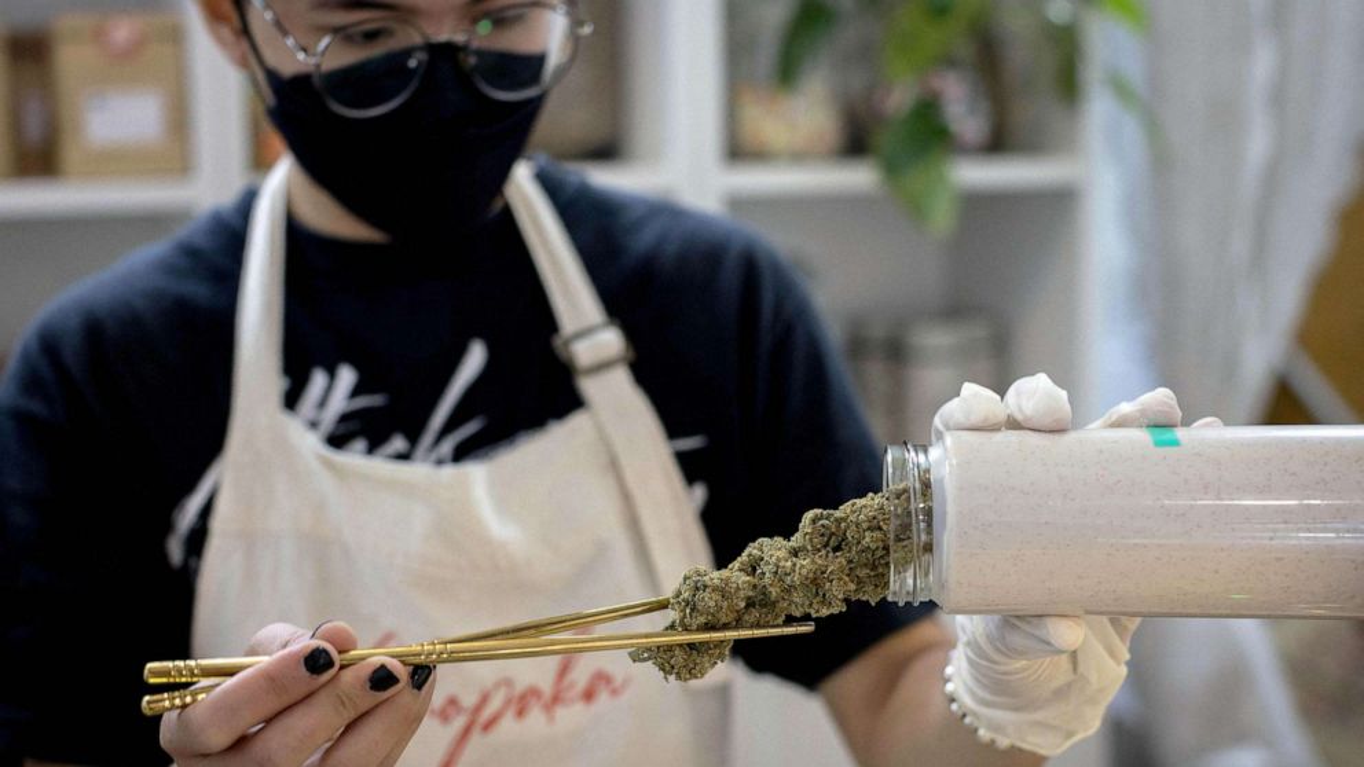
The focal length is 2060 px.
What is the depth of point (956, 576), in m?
0.732
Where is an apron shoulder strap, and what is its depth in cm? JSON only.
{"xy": [609, 391], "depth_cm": 99.1}
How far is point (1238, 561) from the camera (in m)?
0.721
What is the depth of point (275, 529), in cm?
96.7
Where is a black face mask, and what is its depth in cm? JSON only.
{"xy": [411, 150], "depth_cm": 94.5}
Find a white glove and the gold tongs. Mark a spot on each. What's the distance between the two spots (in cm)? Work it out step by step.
White glove: pixel (1041, 650), depth ≈ 76.6 cm
Gold tongs: pixel (466, 646), depth ≈ 76.0 cm
Gap across the image ≈ 21.3 cm
Depth gap = 76.6 − 76.0 = 0.6 cm
Distance = √(gap across the image² + depth gap²) = √(21.3² + 0.6²) = 21.3 cm
